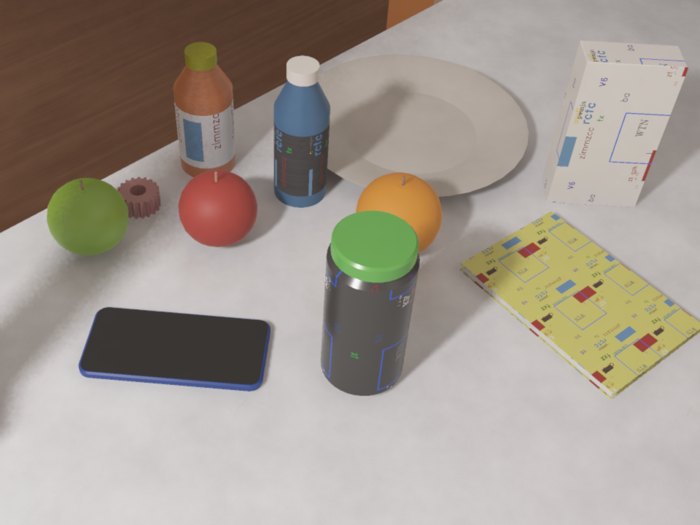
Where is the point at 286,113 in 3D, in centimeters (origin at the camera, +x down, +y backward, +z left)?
(-13.8, -82.7, 5.9)

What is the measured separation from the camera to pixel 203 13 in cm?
139.7

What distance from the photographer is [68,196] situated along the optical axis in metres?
0.797

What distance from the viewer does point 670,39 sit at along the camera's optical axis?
3.843 ft

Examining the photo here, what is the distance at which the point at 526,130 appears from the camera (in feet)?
3.225

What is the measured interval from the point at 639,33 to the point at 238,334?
72.8 centimetres

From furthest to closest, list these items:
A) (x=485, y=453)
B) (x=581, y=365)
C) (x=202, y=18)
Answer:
(x=202, y=18)
(x=581, y=365)
(x=485, y=453)

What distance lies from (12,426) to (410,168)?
18.58 inches

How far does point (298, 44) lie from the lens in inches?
63.40

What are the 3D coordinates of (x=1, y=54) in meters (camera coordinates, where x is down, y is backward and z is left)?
(-0.273, -1.169, 0.457)

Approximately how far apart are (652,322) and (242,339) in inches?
14.54

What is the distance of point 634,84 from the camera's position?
824mm

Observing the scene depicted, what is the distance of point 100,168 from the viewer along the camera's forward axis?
1.413m

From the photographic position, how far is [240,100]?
157.4cm

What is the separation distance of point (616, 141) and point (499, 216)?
0.443 feet

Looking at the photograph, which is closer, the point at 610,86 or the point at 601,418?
the point at 601,418

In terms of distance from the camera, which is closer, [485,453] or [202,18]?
[485,453]
